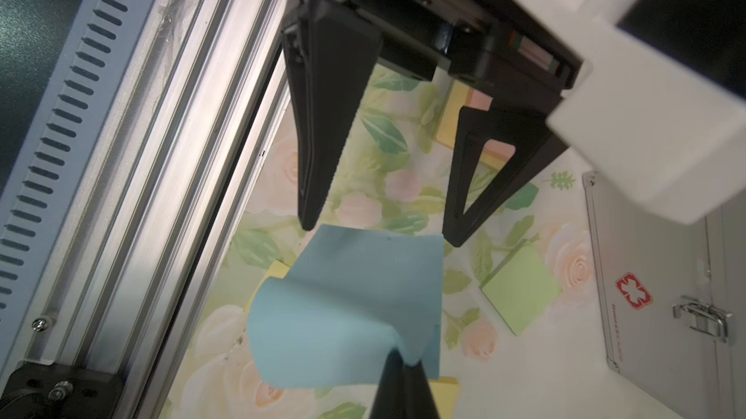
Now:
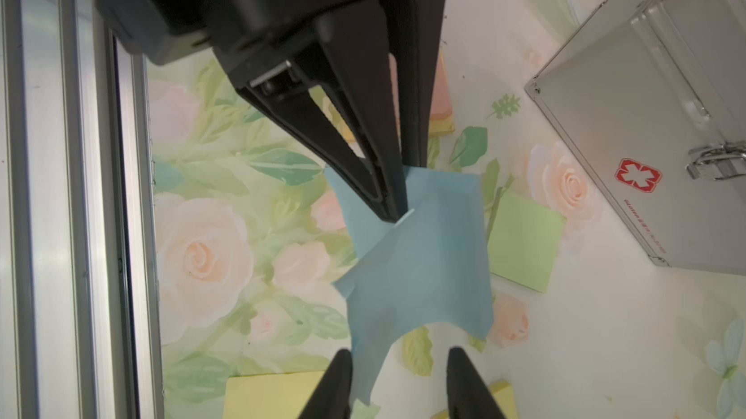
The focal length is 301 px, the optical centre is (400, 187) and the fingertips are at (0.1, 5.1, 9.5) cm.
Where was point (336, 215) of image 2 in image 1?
[400, 189]
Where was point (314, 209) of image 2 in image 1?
[388, 176]
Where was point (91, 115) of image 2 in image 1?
[274, 21]
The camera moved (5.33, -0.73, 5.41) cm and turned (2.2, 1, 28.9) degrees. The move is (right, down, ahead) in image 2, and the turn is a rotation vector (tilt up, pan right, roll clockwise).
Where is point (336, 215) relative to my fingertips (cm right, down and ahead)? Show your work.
Match in image 1: (400, 189)
Lens distortion: small
Corrected for the turn = (400, 189) rotated by (-2.2, -1, -28.9) degrees = (399, 201)
Parallax in x = 399 - 336 = 63 px
Pixels from centre = 399 - 400 = -1 px
Depth = (focal length * move right - pixels from centre * move ahead) / parallax = (301 * 5.33 - (-1) * 5.41) / 63 = (1604.33 - (-5.41)) / 63 = 1609.74 / 63 = 25.6 cm
Right of the camera ≈ -5.4 cm
Down from the camera ≈ 2.2 cm
Offset = (right, down, depth) - fingertips = (-5.4, 2.2, 25.6) - (0.1, 5.1, 9.5) = (-5.5, -2.9, 16.1) cm
Between the fingers? no
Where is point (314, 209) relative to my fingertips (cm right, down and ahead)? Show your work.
Match in image 1: (388, 176)
Lens distortion: small
Corrected for the turn = (388, 176) rotated by (-2.2, -1, -28.9) degrees = (382, 196)
Parallax in x = 382 - 314 = 68 px
Pixels from centre = 382 - 400 = -18 px
Depth = (focal length * move right - pixels from centre * move ahead) / parallax = (301 * 5.33 - (-18) * 5.41) / 68 = (1604.33 - (-97.38)) / 68 = 1701.71 / 68 = 25.0 cm
Right of the camera = (x - centre x) * depth / focal length = (314 - 400) * 25.0 / 301 = -7.1 cm
Down from the camera = (y - centre y) * depth / focal length = (209 - 187) * 25.0 / 301 = 1.8 cm
Offset = (right, down, depth) - fingertips = (-7.1, 1.8, 25.0) - (0.1, 5.1, 9.5) = (-7.2, -3.3, 15.5) cm
Between the fingers? no
